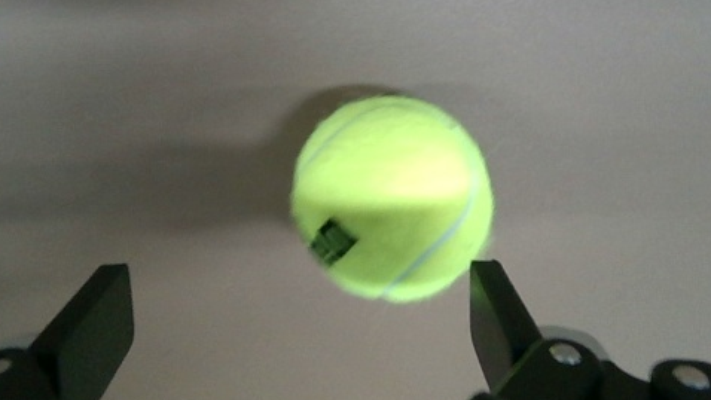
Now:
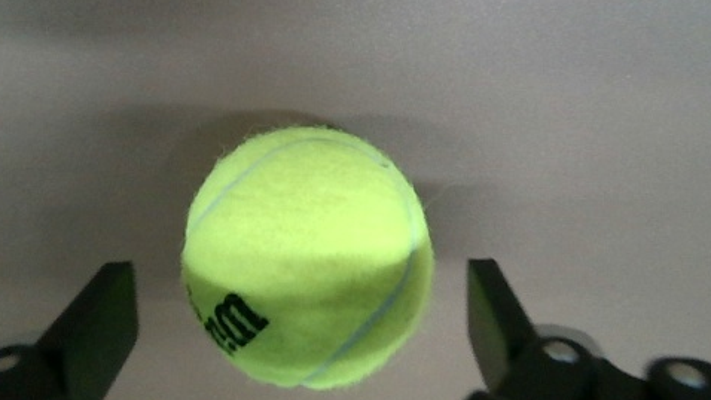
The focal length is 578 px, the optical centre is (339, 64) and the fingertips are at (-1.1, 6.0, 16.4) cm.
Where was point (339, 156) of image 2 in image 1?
[414, 118]
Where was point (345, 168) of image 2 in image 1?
[419, 126]
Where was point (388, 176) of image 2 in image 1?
[455, 133]
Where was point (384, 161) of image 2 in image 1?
[450, 121]
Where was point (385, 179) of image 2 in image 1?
[452, 135]
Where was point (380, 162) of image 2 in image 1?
[447, 123]
